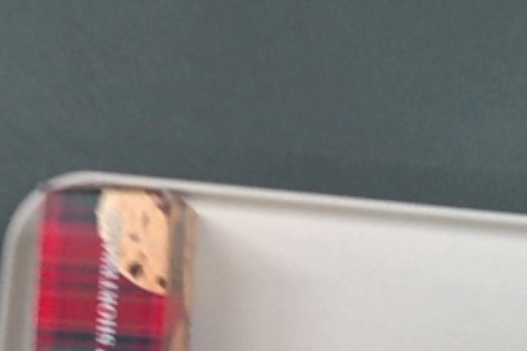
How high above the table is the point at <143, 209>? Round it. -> 8 cm.
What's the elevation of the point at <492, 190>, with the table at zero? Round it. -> 0 cm.
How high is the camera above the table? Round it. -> 28 cm.
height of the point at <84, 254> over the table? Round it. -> 9 cm.
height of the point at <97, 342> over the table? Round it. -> 9 cm.
